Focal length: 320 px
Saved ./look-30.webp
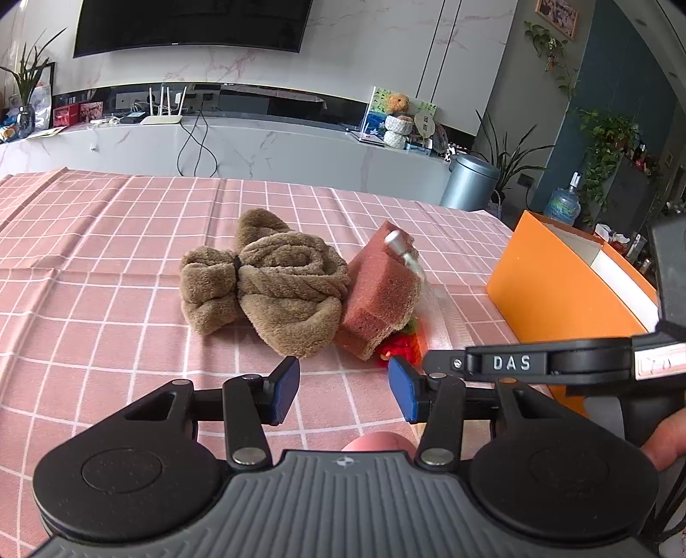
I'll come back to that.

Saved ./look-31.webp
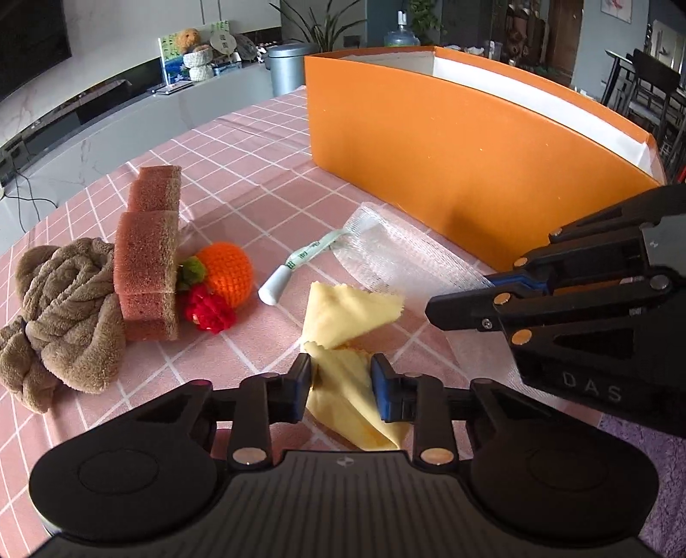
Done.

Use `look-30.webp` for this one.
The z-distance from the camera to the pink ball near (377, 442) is 14.5 centimeters.
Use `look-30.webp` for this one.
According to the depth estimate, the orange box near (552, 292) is 27.0 centimeters from the camera.
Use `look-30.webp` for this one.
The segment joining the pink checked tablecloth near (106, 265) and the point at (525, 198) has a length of 257.2 centimeters.
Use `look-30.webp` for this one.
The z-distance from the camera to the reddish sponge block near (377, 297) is 20.1 centimeters.
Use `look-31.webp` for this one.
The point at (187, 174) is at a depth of 31.8 centimeters.
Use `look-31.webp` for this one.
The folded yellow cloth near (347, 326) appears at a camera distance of 14.6 centimeters.
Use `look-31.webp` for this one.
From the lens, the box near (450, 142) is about 18.2 centimeters away.
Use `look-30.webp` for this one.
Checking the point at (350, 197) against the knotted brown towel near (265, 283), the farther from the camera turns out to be the point at (350, 197).
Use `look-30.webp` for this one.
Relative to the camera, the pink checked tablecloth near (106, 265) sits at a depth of 25.2 centimeters.
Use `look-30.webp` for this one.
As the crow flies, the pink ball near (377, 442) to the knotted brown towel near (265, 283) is 12.5 centimeters.
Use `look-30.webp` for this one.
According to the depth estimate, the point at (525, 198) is 212.0 centimeters from the camera.
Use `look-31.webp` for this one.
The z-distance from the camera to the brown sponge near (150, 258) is 13.3 centimeters.
